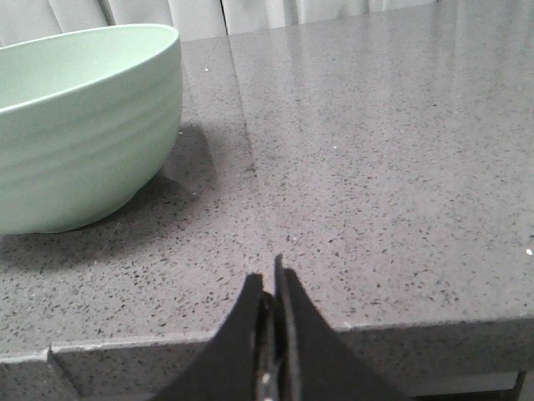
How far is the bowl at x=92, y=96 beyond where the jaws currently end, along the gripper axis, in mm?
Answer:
101 mm.
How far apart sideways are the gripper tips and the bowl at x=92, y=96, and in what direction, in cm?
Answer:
8.5 cm left.
